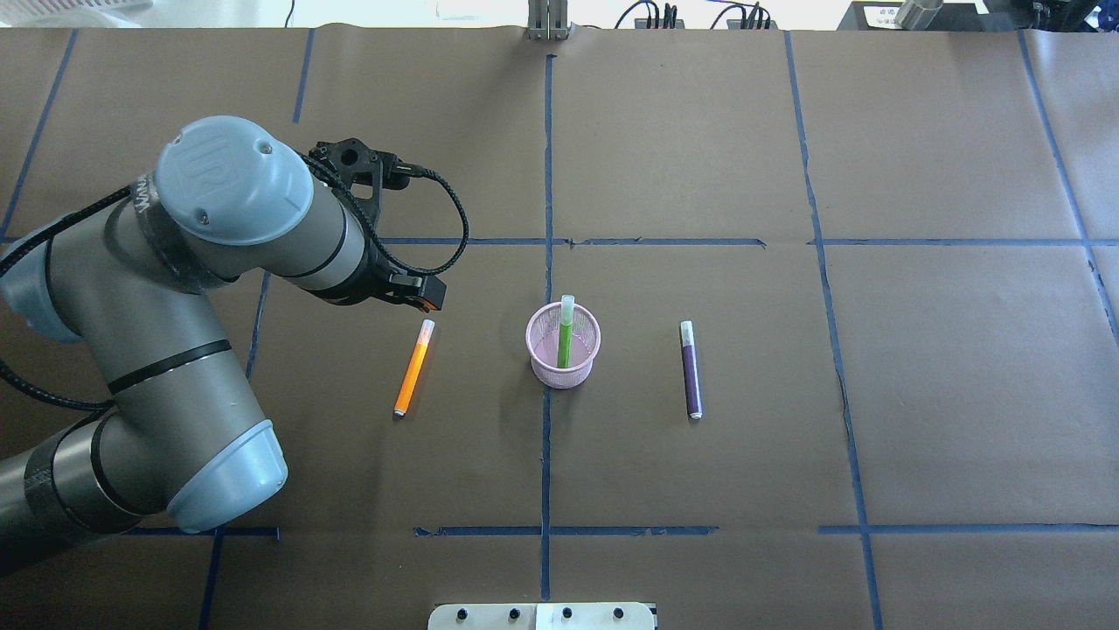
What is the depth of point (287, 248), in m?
0.407
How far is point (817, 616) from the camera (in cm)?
72.4
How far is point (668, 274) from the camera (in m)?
0.884
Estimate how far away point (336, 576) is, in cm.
73.5
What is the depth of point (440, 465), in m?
0.783
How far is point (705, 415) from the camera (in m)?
0.811
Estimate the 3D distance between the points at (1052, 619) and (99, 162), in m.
1.434
